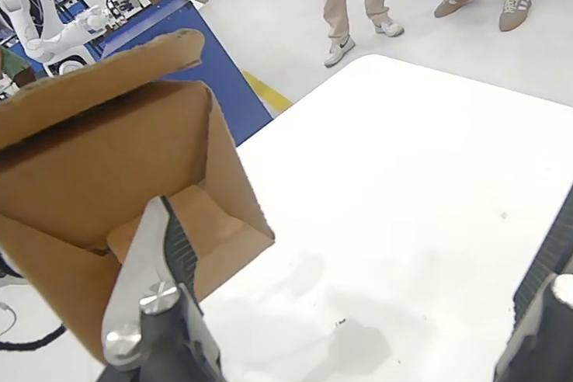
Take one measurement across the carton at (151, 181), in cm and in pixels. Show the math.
Real size ≈ 8.6 cm
Edge pixels: (5, 253), (233, 142)
Size in the image = √((233 − 5)² + (253 − 142)²) = 254 px
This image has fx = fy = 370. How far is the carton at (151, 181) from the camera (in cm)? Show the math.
Distance from the camera = focal length × real size / size in the image = 370 × 8.6 / 254 = 12.5 cm
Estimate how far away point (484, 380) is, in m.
0.302
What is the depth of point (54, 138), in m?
0.114
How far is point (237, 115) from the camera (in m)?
1.683
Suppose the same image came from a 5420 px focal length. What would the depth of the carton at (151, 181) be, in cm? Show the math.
Distance from the camera = focal length × real size / size in the image = 5420 × 8.6 / 254 = 183.5 cm
